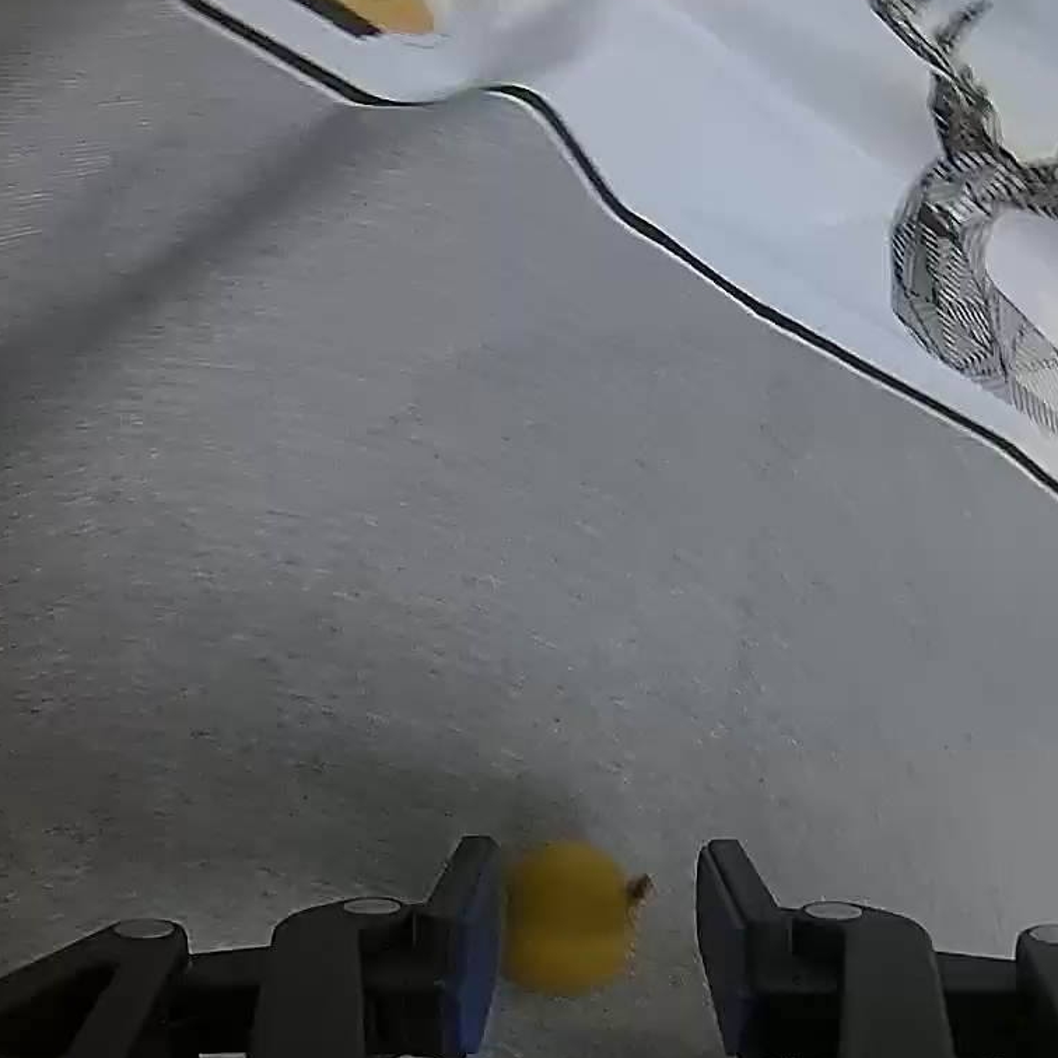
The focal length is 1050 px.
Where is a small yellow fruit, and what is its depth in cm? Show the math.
Position in the image: (568, 910)
Opposite edges: (574, 992), (579, 842)
Apparent size = sqrt((579 - 574)^2 + (992 - 842)^2) = 150 px
True size: about 2.7 cm
Depth = focal length * true size / apparent size = 1050 * 2.7 / 150 = 18.9 cm
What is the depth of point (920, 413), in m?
0.307
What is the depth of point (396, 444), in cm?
20.7
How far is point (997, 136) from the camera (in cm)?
33.8
